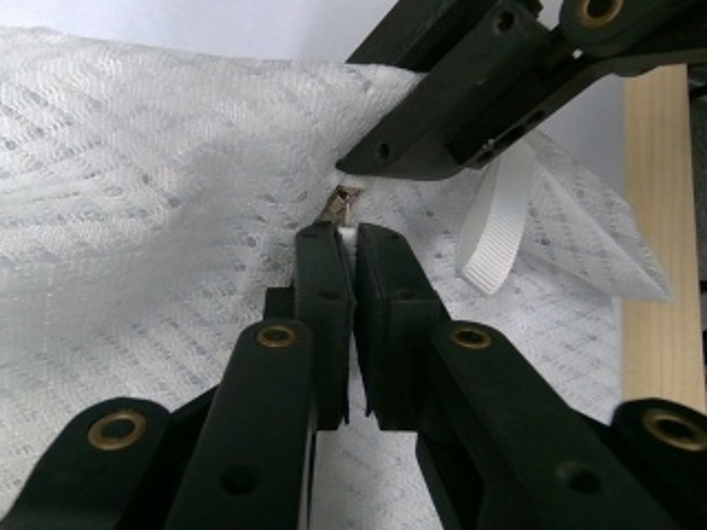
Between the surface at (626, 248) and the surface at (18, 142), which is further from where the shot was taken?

Checking the surface at (18, 142) against the surface at (626, 248), the farther from the camera turns out to be the surface at (626, 248).

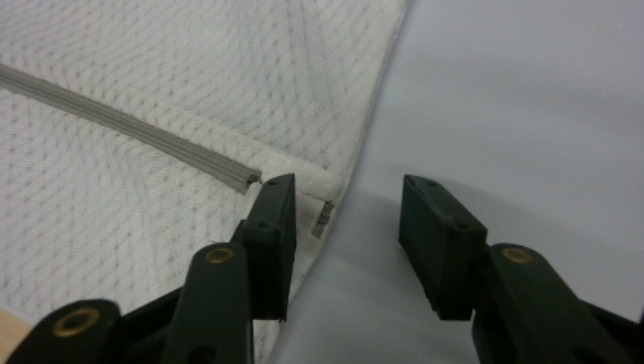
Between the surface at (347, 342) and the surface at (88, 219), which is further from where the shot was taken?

Checking the surface at (88, 219) against the surface at (347, 342), the farther from the camera turns out to be the surface at (88, 219).

